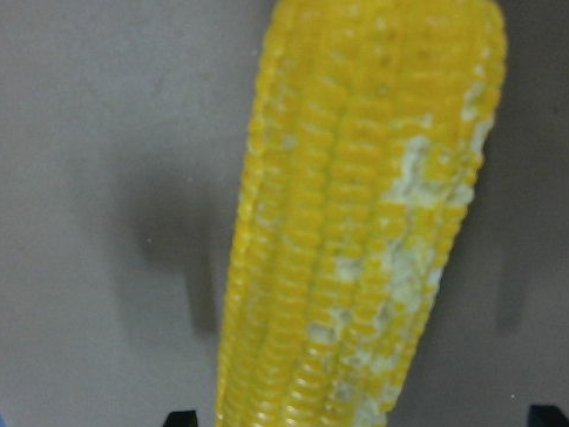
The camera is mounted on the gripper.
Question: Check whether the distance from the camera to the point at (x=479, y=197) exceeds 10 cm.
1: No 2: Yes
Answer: 2

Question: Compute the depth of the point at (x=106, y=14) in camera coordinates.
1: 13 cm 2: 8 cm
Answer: 1

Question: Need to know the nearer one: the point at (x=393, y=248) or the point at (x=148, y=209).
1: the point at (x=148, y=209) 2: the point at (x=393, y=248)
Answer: 2

